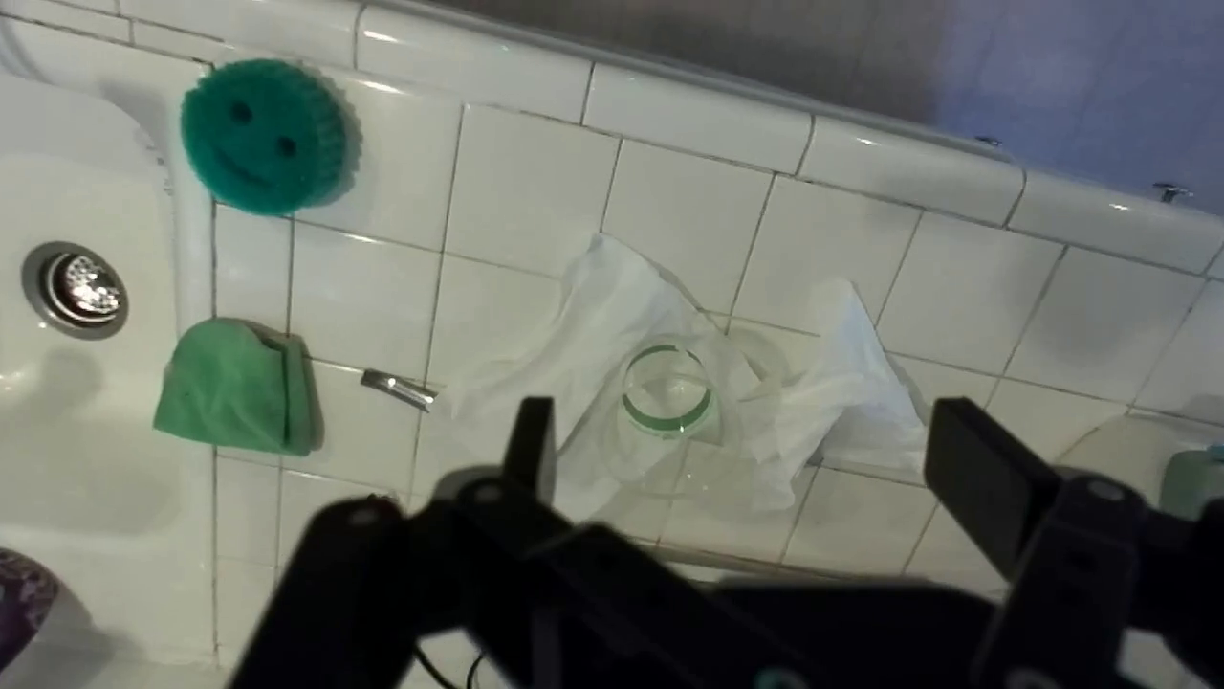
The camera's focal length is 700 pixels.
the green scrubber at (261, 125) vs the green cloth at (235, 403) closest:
the green scrubber
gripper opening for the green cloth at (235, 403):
119 mm
